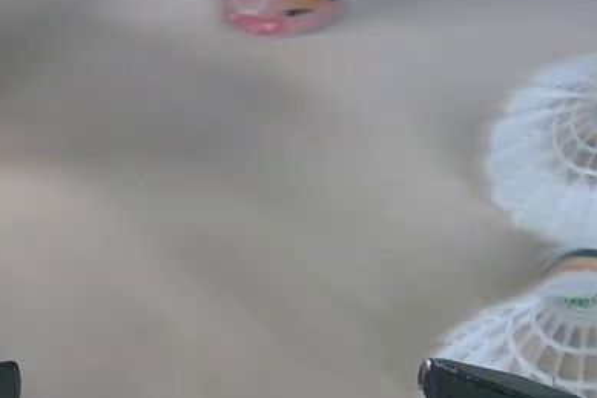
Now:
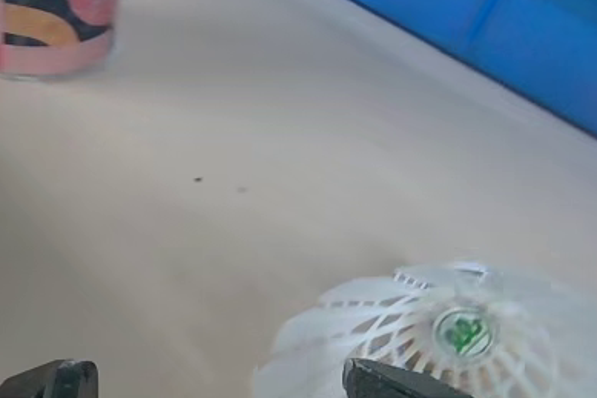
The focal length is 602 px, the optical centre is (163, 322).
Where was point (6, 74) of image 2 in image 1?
[289, 34]
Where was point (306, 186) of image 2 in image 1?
[499, 53]
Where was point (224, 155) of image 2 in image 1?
[437, 48]
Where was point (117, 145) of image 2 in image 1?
[365, 58]
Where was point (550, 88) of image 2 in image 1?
out of view
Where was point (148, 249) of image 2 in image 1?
[397, 108]
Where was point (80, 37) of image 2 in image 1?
out of view
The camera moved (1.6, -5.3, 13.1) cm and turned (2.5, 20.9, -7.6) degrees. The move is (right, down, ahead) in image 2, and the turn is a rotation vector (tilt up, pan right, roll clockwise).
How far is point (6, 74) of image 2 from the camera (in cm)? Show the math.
Match in image 1: (289, 34)
Lens distortion: small
Without the rotation = (289, 34) rotated by (-2.5, -20.9, 7.6) degrees = (101, 75)
Parallax in x = 101 − 6 = 95 px
Pixels from centre = 101 − 163 = -62 px
Depth = (focal length × move right − pixels from centre × move ahead) / parallax = (602 × 1.6 − (-62) × 13.1) / 95 = (963.2 − (-812.2)) / 95 = 1775.4 / 95 = 18.7 cm
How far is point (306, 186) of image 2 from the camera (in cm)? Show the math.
Match in image 1: (499, 53)
Lens distortion: small
Without the rotation = (499, 53) rotated by (-2.5, -20.9, 7.6) degrees = (273, 142)
Parallax in y = 142 − 186 = -44 px
Pixels from centre = 142 − 322 = -180 px
Depth = (focal length × move down − pixels from centre × move ahead) / parallax = (602 × (-5.3) − (-180) × 13.1) / (-44) = (-3190.6 − (-2358)) / (-44) = -832.6 / (-44) = 18.9 cm
